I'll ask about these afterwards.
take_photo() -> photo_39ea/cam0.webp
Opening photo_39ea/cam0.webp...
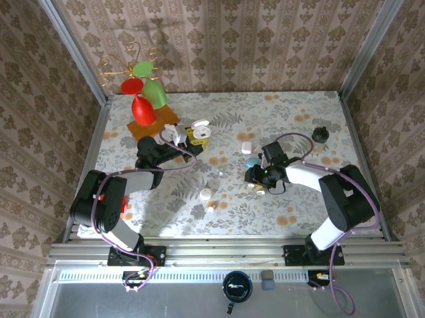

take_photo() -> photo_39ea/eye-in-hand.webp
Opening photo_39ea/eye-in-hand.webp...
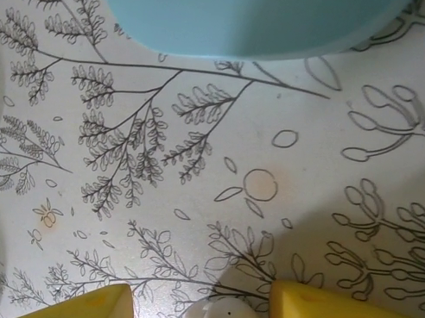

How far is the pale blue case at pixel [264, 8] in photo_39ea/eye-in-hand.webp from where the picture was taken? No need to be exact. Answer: approximately 5 cm
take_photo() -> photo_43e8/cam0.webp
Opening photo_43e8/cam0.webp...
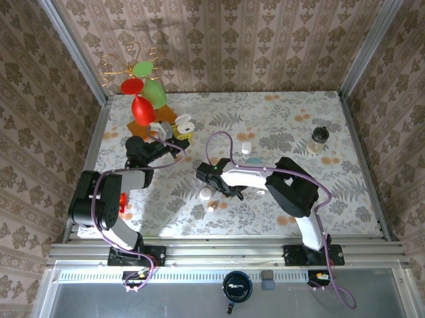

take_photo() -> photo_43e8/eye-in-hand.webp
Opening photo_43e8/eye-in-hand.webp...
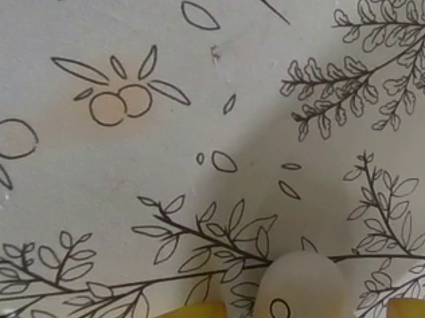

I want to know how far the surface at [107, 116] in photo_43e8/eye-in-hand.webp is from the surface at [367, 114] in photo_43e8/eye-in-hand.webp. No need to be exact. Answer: approximately 5 cm
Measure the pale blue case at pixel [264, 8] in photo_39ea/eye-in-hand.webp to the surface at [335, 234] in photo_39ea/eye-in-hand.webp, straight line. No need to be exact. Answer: approximately 5 cm
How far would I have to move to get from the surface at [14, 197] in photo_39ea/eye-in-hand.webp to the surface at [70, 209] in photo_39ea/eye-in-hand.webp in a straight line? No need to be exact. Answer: approximately 4 cm
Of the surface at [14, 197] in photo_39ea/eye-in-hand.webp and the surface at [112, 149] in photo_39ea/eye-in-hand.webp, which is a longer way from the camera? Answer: the surface at [14, 197] in photo_39ea/eye-in-hand.webp
